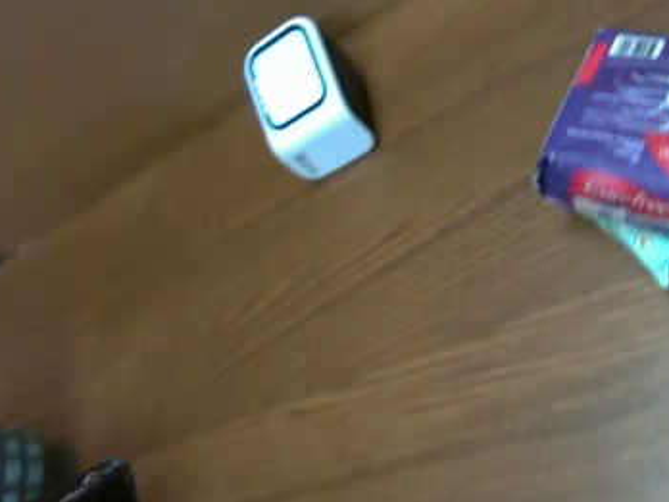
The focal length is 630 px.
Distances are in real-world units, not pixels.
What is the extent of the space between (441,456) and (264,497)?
18.6 centimetres

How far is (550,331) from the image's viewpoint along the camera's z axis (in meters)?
0.434

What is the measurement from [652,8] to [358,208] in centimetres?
30.4

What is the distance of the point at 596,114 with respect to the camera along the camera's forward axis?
370 millimetres

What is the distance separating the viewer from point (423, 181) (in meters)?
0.556

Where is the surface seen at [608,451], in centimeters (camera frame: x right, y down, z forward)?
(17.9, 13.2, 38.3)

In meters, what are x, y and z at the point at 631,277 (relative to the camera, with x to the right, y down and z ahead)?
(0.206, 0.019, 0.406)

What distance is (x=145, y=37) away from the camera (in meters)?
0.701

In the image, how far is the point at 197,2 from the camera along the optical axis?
0.664 m

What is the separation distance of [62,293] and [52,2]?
0.398 m

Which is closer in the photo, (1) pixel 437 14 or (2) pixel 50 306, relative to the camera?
(1) pixel 437 14

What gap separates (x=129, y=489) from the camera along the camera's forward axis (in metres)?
0.097

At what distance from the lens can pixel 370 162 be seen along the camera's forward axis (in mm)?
607

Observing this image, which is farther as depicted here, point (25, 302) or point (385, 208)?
point (25, 302)

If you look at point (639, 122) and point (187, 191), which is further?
point (187, 191)

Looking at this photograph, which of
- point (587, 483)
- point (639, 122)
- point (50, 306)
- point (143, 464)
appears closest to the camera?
point (639, 122)

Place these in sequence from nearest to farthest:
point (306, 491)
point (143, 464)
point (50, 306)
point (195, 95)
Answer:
point (306, 491) < point (143, 464) < point (195, 95) < point (50, 306)

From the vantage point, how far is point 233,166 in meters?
0.747

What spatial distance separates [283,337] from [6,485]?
13.01 inches

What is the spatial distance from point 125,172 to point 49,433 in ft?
1.140

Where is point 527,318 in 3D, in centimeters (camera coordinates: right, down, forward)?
(14.5, 5.0, 45.0)

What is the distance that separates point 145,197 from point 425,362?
19.59 inches

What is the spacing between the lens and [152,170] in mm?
862
